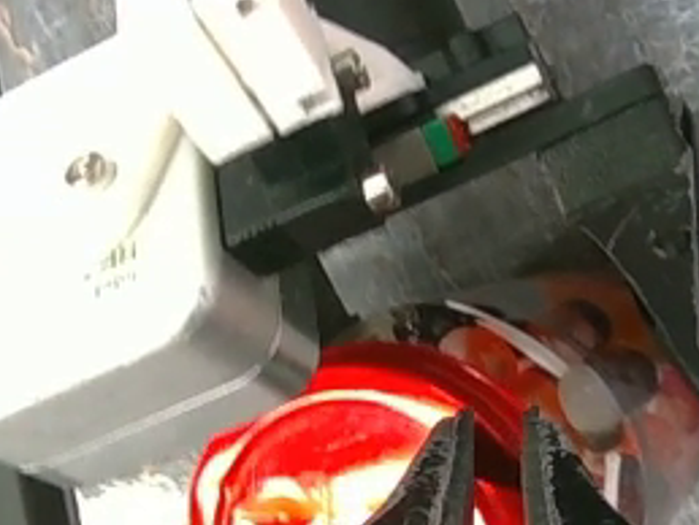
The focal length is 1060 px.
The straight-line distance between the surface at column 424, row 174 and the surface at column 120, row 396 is 2.6 in.
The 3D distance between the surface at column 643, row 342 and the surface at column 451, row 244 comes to 2.9 in.
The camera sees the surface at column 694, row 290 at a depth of 8.1 in.
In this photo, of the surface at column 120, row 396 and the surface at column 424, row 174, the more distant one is the surface at column 424, row 174.
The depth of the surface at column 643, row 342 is 9.0 in.
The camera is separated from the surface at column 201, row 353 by 4.7 in.
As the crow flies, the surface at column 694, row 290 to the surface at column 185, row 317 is 5.0 in.
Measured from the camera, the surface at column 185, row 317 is 4.5 in away.
